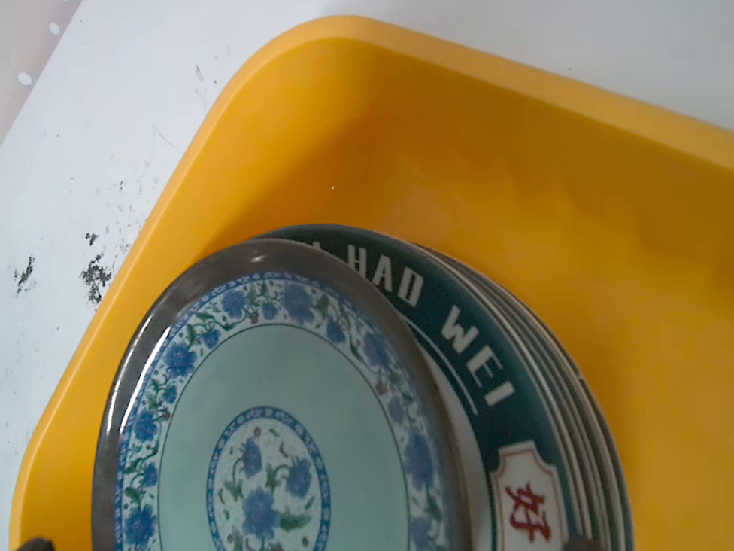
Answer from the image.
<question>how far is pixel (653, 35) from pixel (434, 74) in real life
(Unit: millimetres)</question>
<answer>97 millimetres.</answer>
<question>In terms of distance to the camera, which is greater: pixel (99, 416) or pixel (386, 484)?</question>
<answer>Pixel (99, 416).</answer>
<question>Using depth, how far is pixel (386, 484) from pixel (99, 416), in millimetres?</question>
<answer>139 millimetres.</answer>
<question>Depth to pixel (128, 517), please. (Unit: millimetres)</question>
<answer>183 millimetres.</answer>
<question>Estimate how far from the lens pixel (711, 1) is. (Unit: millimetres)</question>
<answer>195 millimetres.</answer>
